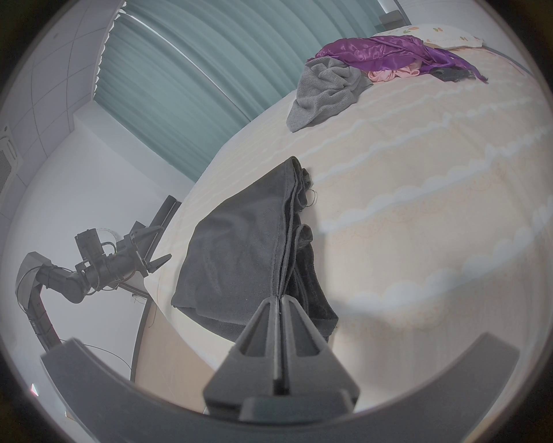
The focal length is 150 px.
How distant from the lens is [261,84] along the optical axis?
1104 mm

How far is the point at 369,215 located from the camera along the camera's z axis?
4.65 inches

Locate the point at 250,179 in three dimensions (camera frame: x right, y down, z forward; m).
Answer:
(-0.060, -0.098, 0.337)

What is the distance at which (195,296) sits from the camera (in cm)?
18.7

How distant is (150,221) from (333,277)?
8.966 feet

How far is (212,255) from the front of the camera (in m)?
0.21

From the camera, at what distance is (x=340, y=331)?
0.08 meters

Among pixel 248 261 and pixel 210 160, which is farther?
pixel 210 160

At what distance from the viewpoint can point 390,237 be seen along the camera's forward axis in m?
0.10

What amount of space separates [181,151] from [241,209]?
2.42 m

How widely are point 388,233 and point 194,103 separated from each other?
6.825ft

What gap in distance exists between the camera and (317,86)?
24.1 centimetres

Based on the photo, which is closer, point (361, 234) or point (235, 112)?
point (361, 234)

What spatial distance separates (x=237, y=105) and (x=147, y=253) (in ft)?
7.13

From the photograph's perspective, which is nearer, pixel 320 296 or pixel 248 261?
pixel 320 296

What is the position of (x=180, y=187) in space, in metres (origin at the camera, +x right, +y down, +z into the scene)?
(-1.623, -0.584, 2.242)

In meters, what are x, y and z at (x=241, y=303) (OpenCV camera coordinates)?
(-0.033, 0.078, 0.129)

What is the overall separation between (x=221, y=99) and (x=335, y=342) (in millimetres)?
1918

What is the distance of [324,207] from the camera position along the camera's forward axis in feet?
0.52

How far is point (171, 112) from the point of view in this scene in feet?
4.49

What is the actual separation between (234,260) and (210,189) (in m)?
0.47

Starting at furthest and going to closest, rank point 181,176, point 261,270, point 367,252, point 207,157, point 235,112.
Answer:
point 181,176, point 207,157, point 235,112, point 261,270, point 367,252

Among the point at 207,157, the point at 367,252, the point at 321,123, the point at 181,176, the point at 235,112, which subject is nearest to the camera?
the point at 367,252
